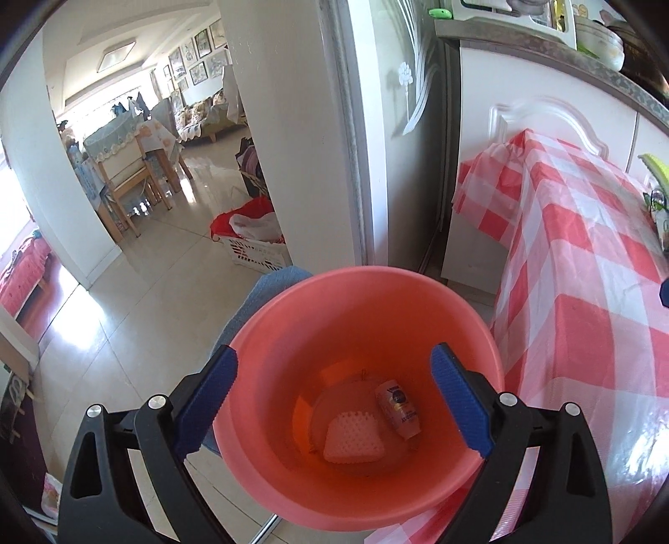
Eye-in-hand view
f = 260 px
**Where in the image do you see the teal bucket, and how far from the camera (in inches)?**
No teal bucket in view, so I can't say.

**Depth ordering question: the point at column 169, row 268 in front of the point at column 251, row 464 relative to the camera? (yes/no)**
No.

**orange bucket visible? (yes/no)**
Yes.

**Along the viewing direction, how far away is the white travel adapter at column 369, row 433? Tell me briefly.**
The camera can't see the white travel adapter from here.

